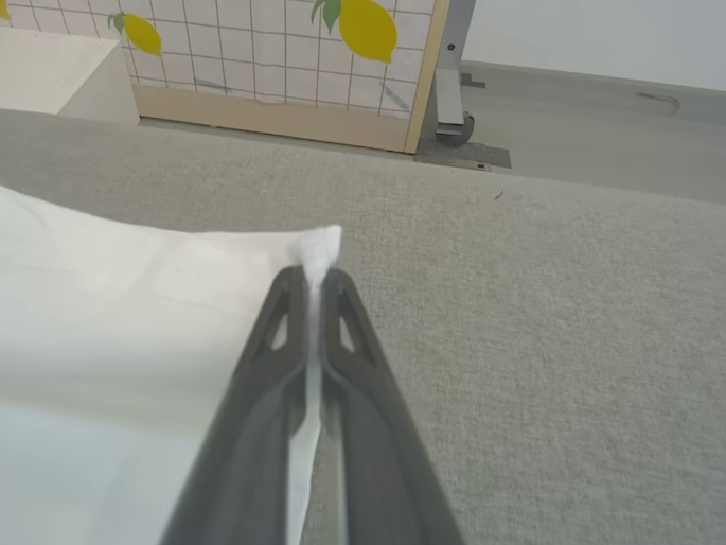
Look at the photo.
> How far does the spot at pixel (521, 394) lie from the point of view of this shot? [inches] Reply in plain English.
7.9 inches from the camera.
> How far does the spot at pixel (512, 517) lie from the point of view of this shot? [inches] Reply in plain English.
Somewhere near 6.8 inches.
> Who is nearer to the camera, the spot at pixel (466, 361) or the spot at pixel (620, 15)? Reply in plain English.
That's the spot at pixel (466, 361).
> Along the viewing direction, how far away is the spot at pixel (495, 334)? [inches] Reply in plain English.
Depth: 8.5 inches.
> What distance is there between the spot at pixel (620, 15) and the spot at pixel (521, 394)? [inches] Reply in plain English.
Straight line: 32.0 inches.
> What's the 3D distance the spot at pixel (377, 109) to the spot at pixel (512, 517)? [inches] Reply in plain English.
Looks like 27.3 inches.
